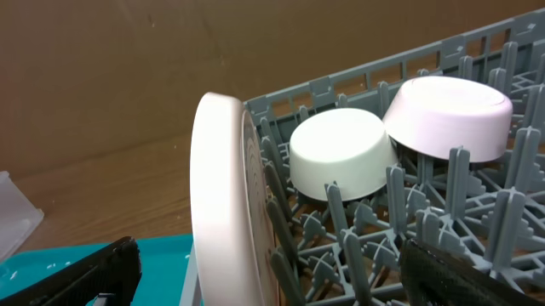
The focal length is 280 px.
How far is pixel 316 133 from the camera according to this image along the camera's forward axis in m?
0.295

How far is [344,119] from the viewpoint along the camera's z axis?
298mm

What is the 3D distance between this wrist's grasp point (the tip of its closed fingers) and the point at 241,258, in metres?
0.037

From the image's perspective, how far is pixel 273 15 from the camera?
0.528m

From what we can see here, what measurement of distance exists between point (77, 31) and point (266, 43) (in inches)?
14.99

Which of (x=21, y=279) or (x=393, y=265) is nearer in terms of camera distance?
(x=393, y=265)

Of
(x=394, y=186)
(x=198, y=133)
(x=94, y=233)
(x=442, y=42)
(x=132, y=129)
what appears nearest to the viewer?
(x=198, y=133)

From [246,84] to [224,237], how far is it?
0.511 meters

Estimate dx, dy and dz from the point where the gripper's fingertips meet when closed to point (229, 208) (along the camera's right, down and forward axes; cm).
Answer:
(-1.9, -0.8, 3.5)

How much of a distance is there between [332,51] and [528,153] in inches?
16.12

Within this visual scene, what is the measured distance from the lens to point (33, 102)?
636mm

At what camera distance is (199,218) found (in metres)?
0.129

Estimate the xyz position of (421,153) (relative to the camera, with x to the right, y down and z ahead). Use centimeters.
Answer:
(15.1, 0.2, 27.3)

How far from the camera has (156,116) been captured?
64.7 cm

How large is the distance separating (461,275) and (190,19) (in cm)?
58.4

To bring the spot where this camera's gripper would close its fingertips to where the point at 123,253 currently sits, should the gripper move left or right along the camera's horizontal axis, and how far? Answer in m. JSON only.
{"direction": "left", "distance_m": 0.045}

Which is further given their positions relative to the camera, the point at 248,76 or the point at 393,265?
the point at 248,76

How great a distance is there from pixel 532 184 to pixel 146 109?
668 millimetres

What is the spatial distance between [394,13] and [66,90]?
0.715 meters

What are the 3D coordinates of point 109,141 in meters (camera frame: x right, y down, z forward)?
(-0.402, -0.026, 0.687)

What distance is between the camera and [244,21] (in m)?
0.534

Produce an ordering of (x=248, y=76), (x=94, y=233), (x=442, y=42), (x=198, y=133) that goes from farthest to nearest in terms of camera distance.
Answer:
1. (x=248, y=76)
2. (x=94, y=233)
3. (x=442, y=42)
4. (x=198, y=133)

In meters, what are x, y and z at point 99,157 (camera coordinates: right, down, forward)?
(-0.439, 0.015, 0.705)

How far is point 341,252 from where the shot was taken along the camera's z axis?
0.860ft

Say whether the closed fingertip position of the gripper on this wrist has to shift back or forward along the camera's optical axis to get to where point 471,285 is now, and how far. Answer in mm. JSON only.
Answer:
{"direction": "back", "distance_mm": 32}

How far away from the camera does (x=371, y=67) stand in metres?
0.390

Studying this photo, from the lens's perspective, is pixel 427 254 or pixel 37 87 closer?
pixel 427 254
